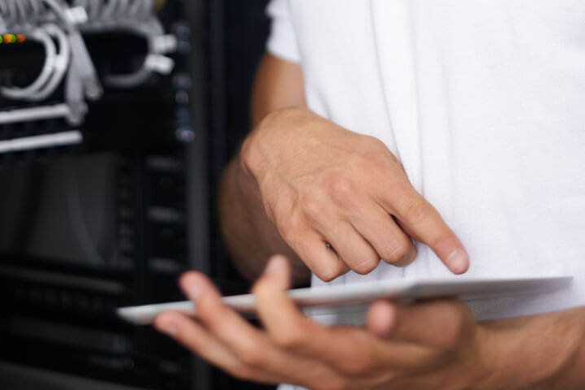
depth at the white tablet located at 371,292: 580 millimetres
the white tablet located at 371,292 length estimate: 245 millimetres
